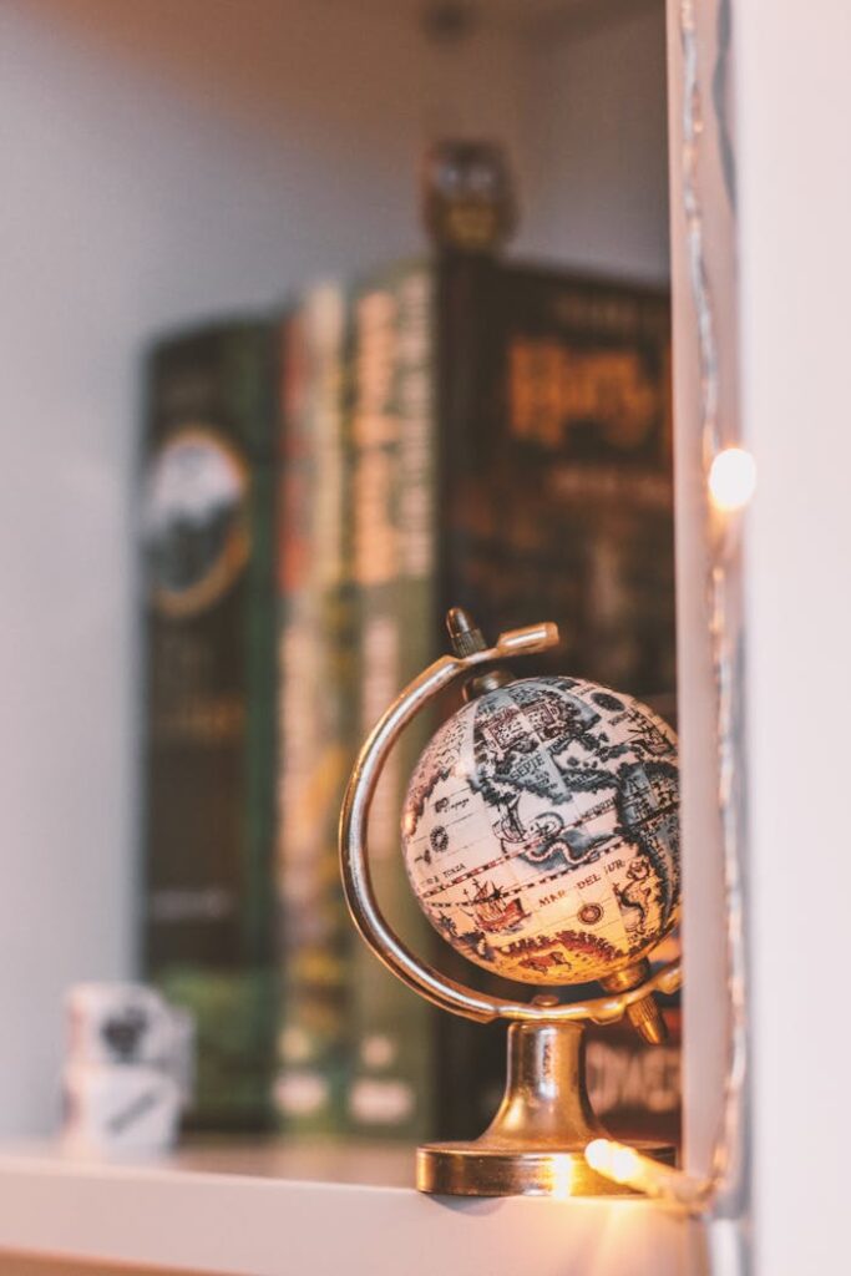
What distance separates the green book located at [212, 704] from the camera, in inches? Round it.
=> 32
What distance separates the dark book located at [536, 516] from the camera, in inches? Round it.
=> 31
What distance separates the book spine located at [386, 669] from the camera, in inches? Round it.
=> 31
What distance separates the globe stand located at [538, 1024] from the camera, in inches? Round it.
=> 24
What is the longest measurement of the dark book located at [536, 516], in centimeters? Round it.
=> 21
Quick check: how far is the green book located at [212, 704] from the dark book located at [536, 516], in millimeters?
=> 100
